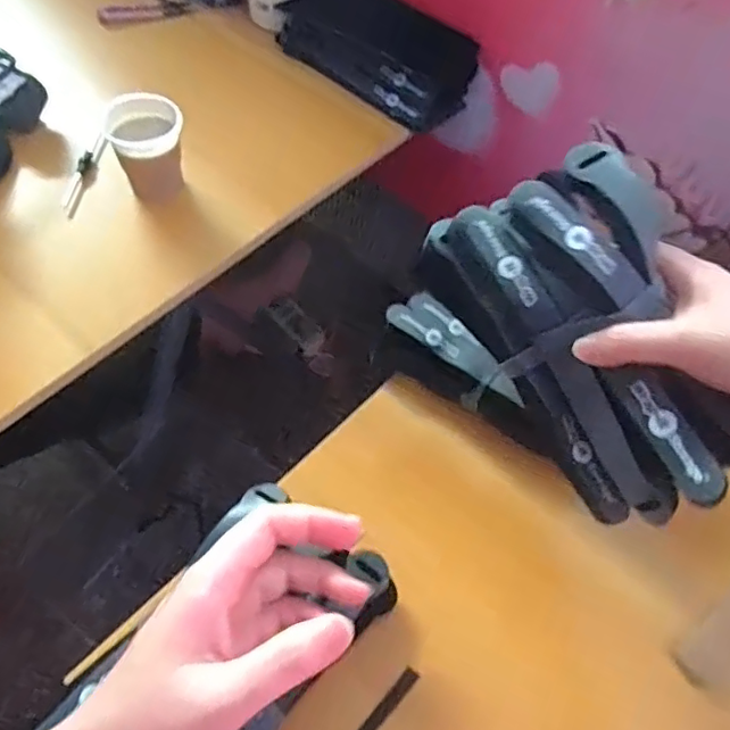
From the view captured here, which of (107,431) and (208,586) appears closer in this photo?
(208,586)

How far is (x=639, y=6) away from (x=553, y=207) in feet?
1.123

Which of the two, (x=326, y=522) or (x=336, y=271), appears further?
(x=336, y=271)

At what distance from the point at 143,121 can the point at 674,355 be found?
1.522 ft

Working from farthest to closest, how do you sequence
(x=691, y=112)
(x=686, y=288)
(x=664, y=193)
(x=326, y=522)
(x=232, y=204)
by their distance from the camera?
(x=232, y=204) > (x=664, y=193) > (x=691, y=112) > (x=686, y=288) > (x=326, y=522)

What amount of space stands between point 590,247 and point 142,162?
397mm

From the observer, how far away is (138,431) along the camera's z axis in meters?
0.880

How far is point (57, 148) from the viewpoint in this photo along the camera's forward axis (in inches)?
25.18

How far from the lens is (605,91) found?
0.617 m

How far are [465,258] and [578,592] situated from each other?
0.331 m

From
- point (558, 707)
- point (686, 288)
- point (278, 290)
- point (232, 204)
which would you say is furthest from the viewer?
point (278, 290)

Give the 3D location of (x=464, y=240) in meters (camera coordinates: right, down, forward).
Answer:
(0.058, -0.072, 0.373)

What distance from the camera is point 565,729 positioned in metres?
0.508

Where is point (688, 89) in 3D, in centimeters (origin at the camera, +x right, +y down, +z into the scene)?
(28.6, -24.3, 57.0)

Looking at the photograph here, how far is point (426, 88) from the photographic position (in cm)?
68.2

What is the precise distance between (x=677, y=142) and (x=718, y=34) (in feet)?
0.302

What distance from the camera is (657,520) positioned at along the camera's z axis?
1.092 feet

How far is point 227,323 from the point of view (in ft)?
3.478

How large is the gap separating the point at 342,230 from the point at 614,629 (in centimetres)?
77.4

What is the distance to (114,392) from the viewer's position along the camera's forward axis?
2.642ft

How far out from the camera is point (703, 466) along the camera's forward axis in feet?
1.000

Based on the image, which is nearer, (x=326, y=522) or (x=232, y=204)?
(x=326, y=522)

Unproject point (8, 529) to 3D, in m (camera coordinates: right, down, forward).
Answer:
(-0.572, 0.264, 1.027)
